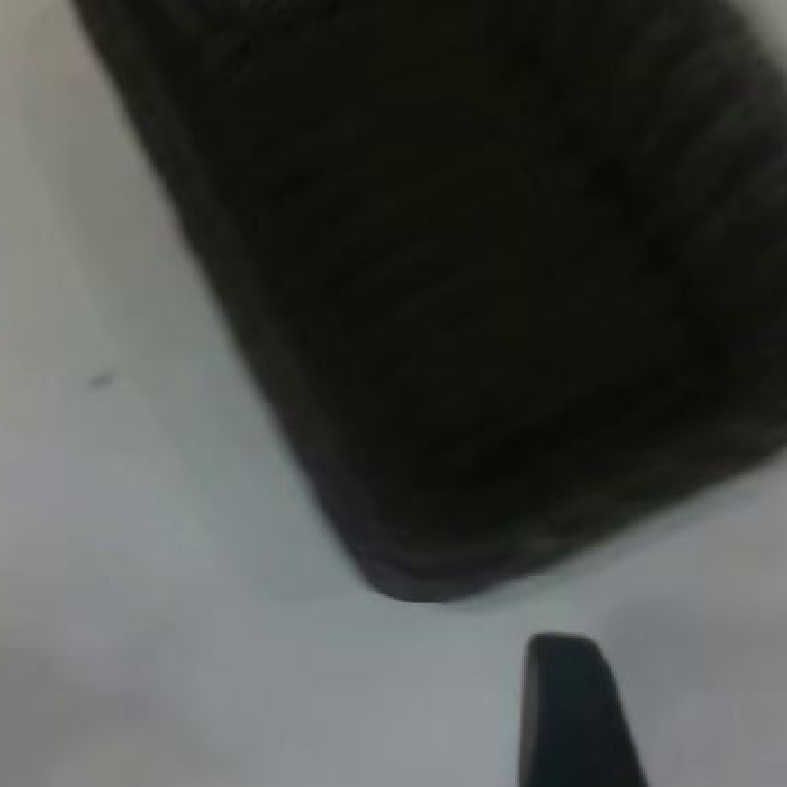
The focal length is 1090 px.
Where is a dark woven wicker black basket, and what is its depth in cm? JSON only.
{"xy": [499, 271], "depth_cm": 43.9}
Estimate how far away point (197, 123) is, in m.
0.42
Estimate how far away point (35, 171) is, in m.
0.50
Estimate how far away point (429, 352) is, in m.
0.44
